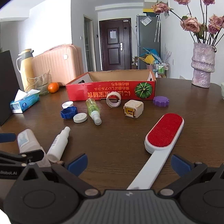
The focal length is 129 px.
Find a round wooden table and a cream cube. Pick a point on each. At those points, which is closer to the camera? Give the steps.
Round wooden table: pixel (207, 129), depth ≈ 29.0 cm
Cream cube: pixel (133, 109), depth ≈ 32.7 cm
Compare the depths: 29.0 < 32.7
Closer to the camera: round wooden table
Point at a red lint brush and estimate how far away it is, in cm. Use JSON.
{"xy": [165, 132], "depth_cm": 24.3}
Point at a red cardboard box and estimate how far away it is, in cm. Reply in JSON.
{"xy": [112, 89], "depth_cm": 42.3}
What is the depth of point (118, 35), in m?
3.862
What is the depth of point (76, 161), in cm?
10.4
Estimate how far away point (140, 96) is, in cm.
43.1
